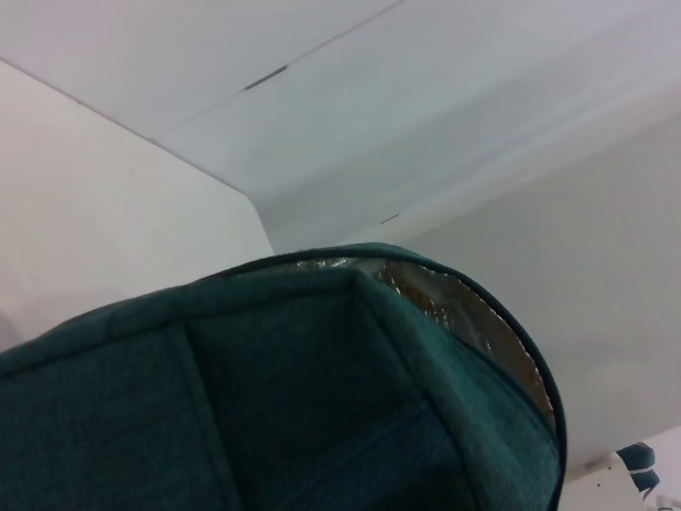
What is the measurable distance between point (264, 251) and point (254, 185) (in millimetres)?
83

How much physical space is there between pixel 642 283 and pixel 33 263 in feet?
4.16

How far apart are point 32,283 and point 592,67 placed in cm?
75.9

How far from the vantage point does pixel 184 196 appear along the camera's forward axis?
0.63 m

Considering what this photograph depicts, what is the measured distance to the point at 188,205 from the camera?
626mm

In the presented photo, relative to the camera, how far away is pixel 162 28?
17.83 inches

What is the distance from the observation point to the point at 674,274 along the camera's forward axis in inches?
52.61

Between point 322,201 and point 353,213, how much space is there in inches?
5.13

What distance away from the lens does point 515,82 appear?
0.81 meters

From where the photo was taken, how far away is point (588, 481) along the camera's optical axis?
4.938 feet

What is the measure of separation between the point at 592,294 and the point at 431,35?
925 mm

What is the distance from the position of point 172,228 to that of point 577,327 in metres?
1.05

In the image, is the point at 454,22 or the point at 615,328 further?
the point at 615,328

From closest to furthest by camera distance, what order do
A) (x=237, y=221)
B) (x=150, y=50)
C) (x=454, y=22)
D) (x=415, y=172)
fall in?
1. (x=150, y=50)
2. (x=454, y=22)
3. (x=237, y=221)
4. (x=415, y=172)

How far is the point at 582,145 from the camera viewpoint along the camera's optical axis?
1260 millimetres

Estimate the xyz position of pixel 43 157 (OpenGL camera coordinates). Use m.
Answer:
(-0.188, 0.066, -0.422)

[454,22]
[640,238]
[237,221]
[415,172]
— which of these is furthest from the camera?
[640,238]

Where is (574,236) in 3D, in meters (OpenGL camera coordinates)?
(0.504, 0.046, -1.370)

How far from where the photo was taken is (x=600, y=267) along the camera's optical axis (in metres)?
1.36

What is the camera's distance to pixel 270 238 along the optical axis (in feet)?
3.40

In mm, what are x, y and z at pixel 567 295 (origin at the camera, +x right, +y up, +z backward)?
(492, -78, -1373)

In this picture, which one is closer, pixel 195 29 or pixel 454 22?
pixel 195 29
